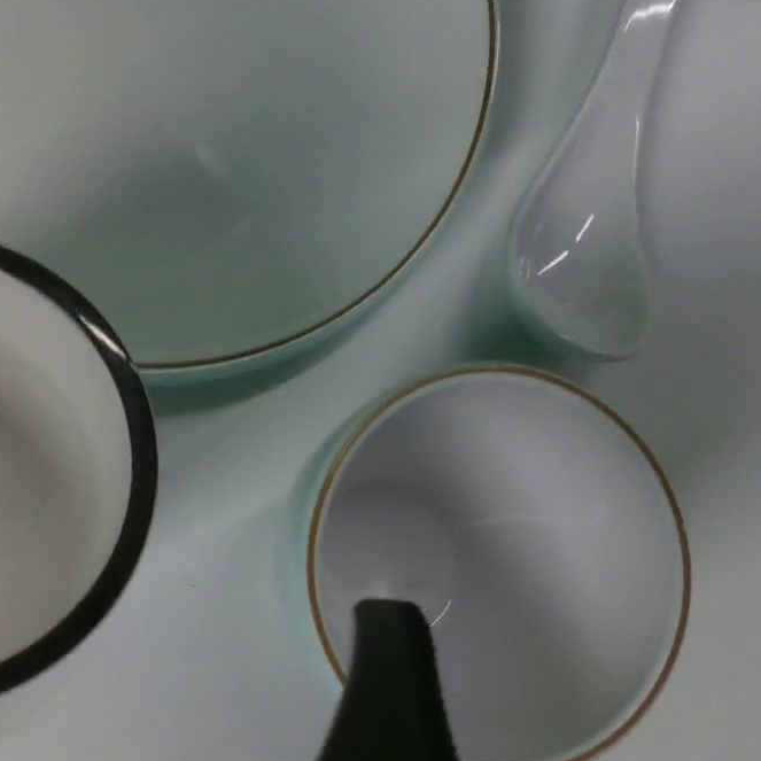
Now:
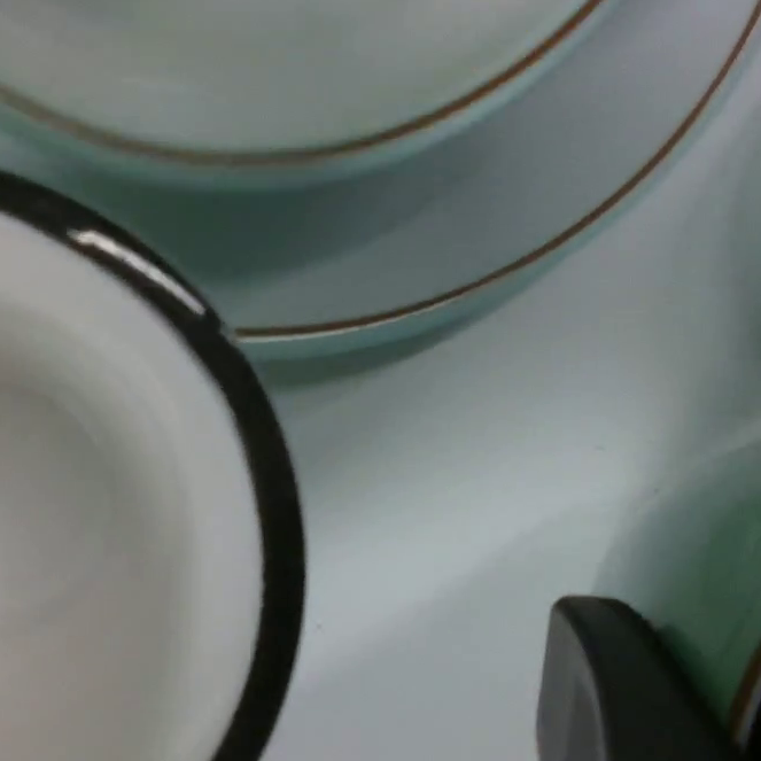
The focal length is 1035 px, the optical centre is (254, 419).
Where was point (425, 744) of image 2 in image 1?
[273, 659]
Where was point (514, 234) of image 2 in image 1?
[329, 284]
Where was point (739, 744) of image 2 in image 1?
on the gripper
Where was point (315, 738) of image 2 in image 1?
[190, 652]
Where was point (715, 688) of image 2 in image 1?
on the gripper
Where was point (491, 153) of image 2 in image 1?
[313, 229]
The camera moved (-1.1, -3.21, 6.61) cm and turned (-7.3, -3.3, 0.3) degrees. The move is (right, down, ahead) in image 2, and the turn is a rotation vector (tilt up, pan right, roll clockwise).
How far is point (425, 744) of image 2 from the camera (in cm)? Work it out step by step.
Match in image 1: (273, 659)
Lens distortion: small
Corrected for the turn = (273, 659) rotated by (7.3, 3.3, -0.3) degrees = (333, 523)
Disparity in y = 523 - 744 = -221 px
Pixels from centre = 523 - 419 = 104 px
Depth = (focal length * move down - pixels from centre * move ahead) / disparity = (1035 * (-3.21) - 104 * 6.61) / (-221) = (-3322.35 - 687.44) / (-221) = -4009.79 / (-221) = 18.1 cm
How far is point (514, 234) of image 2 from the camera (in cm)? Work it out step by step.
Match in image 1: (329, 284)
Lens distortion: small
Corrected for the turn = (329, 284) rotated by (7.3, 3.3, -0.3) degrees = (391, 145)
Disparity in x = 391 - 514 = -123 px
Pixels from centre = 391 - 254 = 137 px
Depth = (focal length * move right - pixels from centre * move ahead) / disparity = (1035 * (-1.1) - 137 * 6.61) / (-123) = (-1138.5 - 905.57) / (-123) = -2044.07 / (-123) = 16.6 cm
